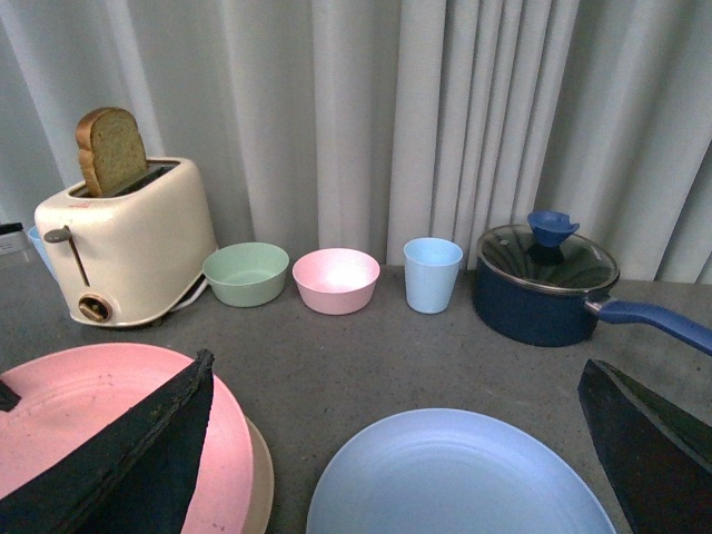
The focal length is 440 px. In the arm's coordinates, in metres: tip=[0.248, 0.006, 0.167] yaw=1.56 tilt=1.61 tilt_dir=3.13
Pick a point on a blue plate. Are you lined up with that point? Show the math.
Blue plate: at (456, 480)
Where the gripper would land if it went straight down: below the image
Offset right in the image ~ 0.068 m
Offset up in the image ~ 0.169 m
Image right, in the arm's axes = (cos(yaw), sin(yaw)) = (cos(1.56), sin(1.56)) = (0.011, 1.000)
Image up, in the arm's axes = (-sin(yaw), cos(yaw)) = (-1.000, 0.011)
Move = offset right * image right + offset up * image up = 0.068 * (0.011, 1.000) + 0.169 * (-1.000, 0.011) = (-0.168, 0.070) m
New position = tip + move = (0.248, 0.006) + (-0.168, 0.070) = (0.080, 0.076) m
Length of the move = sqrt((-0.168)**2 + 0.070**2) = 0.182 m
Lined up (within 0.02 m)? 0.182 >= 0.02, so no
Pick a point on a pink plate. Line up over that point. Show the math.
Pink plate: at (78, 412)
Where the gripper would land if it went straight down: below the image
Offset right in the image ~ -0.254 m
Offset up in the image ~ 0.197 m
Image right, in the arm's axes = (cos(yaw), sin(yaw)) = (cos(1.56), sin(1.56)) = (0.011, 1.000)
Image up, in the arm's axes = (-sin(yaw), cos(yaw)) = (-1.000, 0.011)
Move = offset right * image right + offset up * image up = -0.254 * (0.011, 1.000) + 0.197 * (-1.000, 0.011) = (-0.200, -0.252) m
New position = tip + move = (0.248, 0.006) + (-0.200, -0.252) = (0.048, -0.246) m
Length of the move = sqrt((-0.200)**2 + (-0.252)**2) = 0.322 m
Lined up before moving (within 0.02 m)? 0.322 >= 0.02, so no
